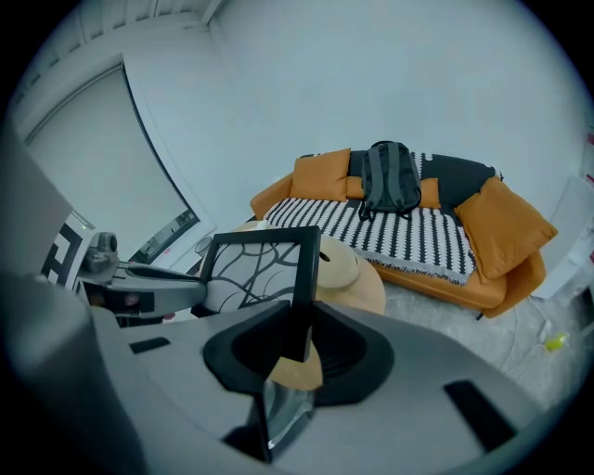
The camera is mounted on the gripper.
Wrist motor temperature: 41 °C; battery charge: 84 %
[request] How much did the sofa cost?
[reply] Can't tell from the photo.
[request] Which one's further back, point (362, 274) or point (290, 211)?
[reply] Point (290, 211)
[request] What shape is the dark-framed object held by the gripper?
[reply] The framed object is rectangular.
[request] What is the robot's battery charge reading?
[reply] It reads 84 %.
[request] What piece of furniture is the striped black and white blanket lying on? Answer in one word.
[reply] Sofa
[request] Estimate the distance from the camera to the dark backpack at (390, 175). Use inches. No need to be exact. Don't use digits.
[reply] Twenty-seven inches
